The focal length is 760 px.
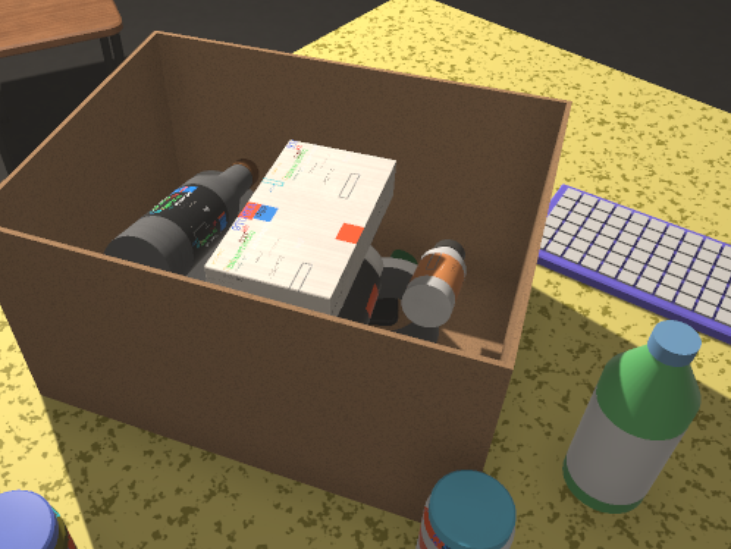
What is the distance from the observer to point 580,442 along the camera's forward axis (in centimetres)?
62.1

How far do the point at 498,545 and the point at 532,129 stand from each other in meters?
0.362

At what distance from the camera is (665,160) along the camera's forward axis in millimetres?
976

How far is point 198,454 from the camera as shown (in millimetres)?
655

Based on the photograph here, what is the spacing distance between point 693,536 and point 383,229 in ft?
1.304

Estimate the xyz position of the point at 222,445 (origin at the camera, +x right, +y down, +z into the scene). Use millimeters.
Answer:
(-122, 146, 642)

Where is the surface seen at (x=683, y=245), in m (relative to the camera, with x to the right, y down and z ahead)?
(0.334, -0.031, 0.844)

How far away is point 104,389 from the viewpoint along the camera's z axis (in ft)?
2.100

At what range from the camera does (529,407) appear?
710mm

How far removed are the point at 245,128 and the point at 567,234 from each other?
366mm

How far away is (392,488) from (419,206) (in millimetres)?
303

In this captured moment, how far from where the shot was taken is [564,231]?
85.3 centimetres

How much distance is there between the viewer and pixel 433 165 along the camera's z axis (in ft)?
2.447

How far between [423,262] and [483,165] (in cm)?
12.2

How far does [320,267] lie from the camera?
0.554 meters

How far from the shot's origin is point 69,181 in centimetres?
64.5

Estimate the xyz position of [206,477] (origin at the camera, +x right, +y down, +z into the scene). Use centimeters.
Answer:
(-13.6, 17.4, 64.0)
